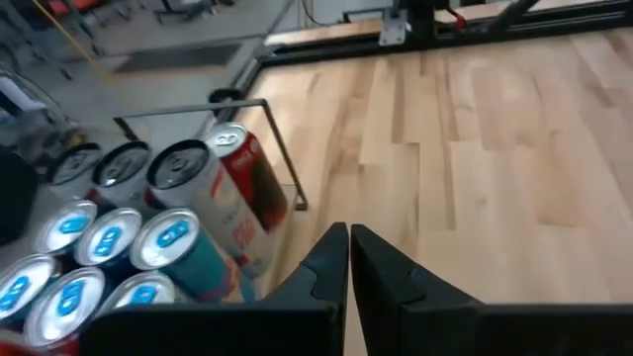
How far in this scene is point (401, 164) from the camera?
18.62 inches

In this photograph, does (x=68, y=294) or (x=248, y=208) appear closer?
(x=68, y=294)

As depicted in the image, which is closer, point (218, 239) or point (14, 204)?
point (218, 239)

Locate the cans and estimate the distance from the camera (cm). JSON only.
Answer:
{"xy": [169, 218], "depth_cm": 24.7}

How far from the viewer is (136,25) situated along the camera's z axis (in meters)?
4.25

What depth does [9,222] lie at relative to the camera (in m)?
1.84

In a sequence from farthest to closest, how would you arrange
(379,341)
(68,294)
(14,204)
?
(14,204)
(68,294)
(379,341)

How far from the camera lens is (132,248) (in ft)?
0.77

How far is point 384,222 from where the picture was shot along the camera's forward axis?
1.353 feet

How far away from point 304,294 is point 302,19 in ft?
4.41

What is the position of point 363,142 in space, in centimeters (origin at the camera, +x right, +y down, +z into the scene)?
(7.2, -6.2, 52.3)

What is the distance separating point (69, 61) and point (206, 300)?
4865 mm

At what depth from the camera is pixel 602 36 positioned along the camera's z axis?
1.855 feet

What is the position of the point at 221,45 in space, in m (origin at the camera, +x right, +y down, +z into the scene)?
(-0.981, -1.350, 3.185)

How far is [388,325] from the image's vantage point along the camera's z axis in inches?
2.57

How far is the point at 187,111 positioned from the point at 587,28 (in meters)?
0.71

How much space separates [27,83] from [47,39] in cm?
129.3

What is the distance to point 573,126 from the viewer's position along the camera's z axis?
447mm
